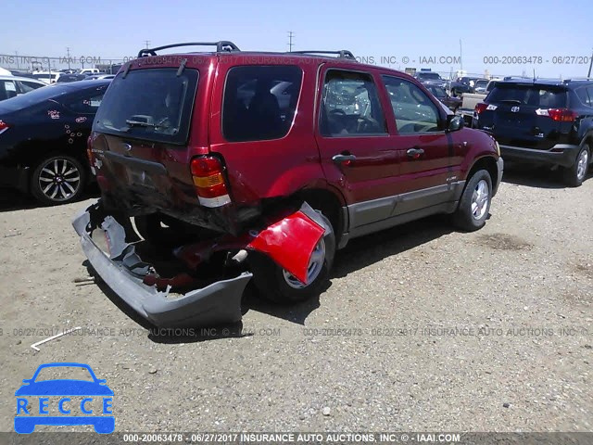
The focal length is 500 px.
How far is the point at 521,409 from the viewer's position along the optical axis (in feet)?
9.38

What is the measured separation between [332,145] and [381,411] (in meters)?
2.07

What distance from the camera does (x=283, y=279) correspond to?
3.72m

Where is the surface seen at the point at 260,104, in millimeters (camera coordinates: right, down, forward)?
(-258, -855, 3588)

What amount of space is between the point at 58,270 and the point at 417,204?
3.51 meters

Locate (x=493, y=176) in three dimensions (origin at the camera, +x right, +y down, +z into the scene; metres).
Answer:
(2.45, -0.57, 6.18)

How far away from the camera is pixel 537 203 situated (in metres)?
7.46

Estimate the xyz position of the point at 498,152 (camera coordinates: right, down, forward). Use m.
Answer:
(2.45, -0.85, 6.03)

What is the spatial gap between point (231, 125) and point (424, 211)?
2.67m

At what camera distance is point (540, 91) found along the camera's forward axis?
27.7 feet

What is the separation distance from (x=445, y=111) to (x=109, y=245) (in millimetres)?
3571

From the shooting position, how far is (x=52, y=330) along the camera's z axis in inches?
140

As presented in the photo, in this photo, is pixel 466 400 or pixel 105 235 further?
pixel 105 235

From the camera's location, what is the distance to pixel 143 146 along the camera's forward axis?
3557 millimetres

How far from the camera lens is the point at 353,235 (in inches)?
174

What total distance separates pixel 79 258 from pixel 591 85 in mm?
8964

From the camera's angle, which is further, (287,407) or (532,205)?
(532,205)

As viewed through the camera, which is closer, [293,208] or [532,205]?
[293,208]

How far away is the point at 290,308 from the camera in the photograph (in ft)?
13.0

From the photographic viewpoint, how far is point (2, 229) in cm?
562

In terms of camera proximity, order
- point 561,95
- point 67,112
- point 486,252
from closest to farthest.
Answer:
point 486,252, point 67,112, point 561,95

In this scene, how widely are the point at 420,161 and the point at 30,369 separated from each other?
3.72 metres

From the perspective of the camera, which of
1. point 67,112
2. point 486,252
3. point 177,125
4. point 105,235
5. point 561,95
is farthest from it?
point 561,95
